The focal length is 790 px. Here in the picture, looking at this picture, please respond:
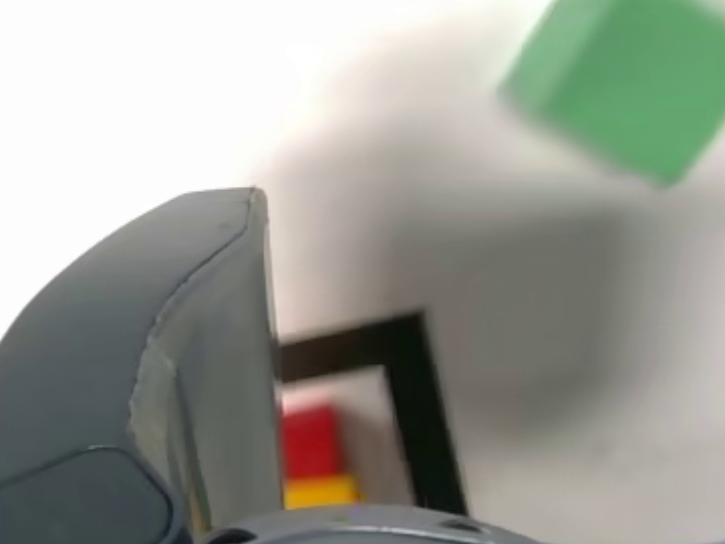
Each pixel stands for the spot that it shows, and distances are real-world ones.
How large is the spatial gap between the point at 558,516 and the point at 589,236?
0.105 m

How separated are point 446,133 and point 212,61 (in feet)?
0.231

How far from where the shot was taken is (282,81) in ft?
0.733

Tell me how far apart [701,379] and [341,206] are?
13.1cm

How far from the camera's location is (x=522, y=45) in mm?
224

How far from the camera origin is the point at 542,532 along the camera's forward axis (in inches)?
11.45

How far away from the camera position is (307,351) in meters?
0.258

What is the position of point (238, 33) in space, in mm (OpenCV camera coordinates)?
(-35, -67, 217)

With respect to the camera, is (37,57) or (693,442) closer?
(37,57)

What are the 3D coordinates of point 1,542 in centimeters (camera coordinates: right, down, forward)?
(-3.1, 2.3, 6.4)

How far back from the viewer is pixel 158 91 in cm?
22.2

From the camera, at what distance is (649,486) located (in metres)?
0.285

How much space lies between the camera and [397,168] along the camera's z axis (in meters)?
0.236

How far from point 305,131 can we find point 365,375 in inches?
3.30

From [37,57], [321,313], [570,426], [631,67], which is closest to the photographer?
[631,67]

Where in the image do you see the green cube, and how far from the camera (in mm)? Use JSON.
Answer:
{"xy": [641, 69], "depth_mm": 190}

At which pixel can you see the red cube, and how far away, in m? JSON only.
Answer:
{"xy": [311, 442], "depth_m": 0.245}

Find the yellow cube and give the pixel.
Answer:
(319,492)

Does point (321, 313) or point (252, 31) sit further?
point (321, 313)

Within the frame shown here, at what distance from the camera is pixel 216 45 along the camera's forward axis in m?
0.218
